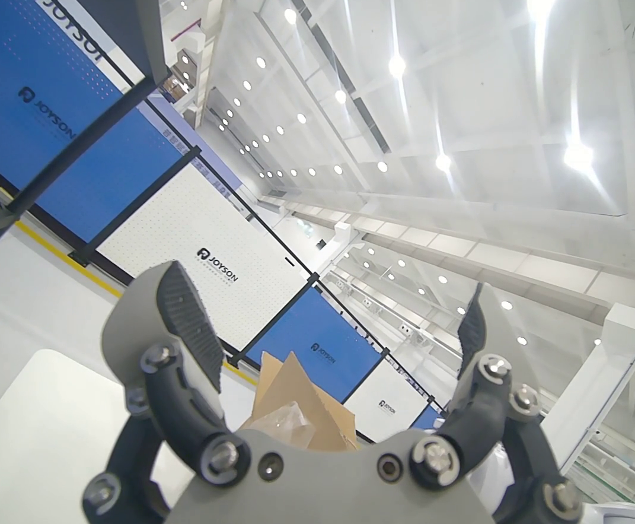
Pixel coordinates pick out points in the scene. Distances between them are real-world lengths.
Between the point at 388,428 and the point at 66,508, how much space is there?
4154 millimetres

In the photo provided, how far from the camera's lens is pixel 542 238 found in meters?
7.814

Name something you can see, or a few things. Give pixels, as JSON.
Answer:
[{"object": "brown box", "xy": [292, 387]}]

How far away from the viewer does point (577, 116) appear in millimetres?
5362

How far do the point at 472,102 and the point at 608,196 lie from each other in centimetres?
391.2

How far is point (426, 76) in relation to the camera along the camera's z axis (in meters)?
7.197

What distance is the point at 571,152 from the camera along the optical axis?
5940mm

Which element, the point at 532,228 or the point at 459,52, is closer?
the point at 459,52

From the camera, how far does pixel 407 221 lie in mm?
11620

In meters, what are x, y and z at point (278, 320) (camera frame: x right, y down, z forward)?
(-0.377, 0.575, 2.781)

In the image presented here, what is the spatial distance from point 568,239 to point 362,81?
298.74 inches

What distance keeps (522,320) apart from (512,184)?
15.202 ft

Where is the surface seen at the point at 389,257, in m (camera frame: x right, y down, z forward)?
(3.175, -0.184, 12.384)

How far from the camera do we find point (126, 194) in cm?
207.5

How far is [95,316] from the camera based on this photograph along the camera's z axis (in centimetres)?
169.7

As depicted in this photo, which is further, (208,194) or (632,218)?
(632,218)

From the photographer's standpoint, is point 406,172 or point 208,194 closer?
point 208,194

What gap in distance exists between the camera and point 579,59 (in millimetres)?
4658
